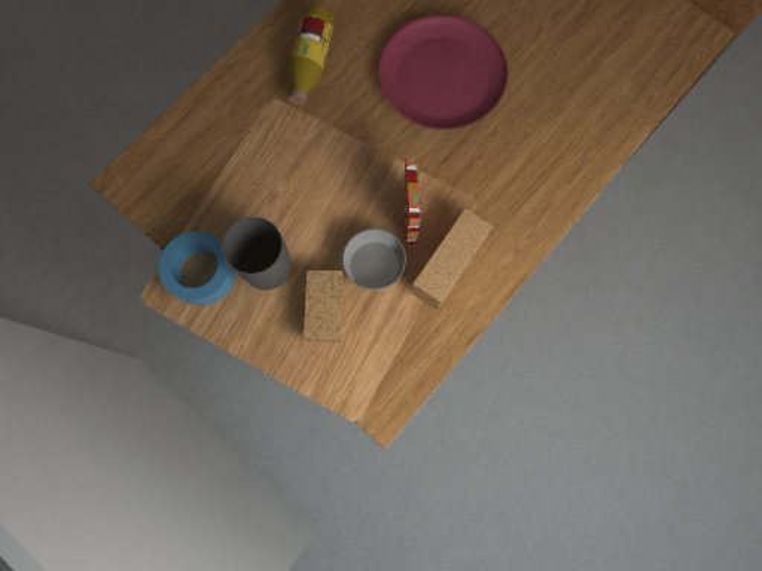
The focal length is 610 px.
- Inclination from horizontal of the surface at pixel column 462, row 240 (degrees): 0 degrees
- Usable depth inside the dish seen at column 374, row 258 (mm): 37 mm
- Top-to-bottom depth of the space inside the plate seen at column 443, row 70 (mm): 20 mm
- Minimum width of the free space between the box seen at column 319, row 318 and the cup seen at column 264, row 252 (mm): 32 mm
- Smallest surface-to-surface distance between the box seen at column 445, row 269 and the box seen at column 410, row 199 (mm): 38 mm
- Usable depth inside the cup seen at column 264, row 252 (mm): 115 mm
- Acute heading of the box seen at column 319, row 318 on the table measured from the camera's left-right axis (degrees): 89 degrees
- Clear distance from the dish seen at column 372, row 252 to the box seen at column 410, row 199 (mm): 13 mm
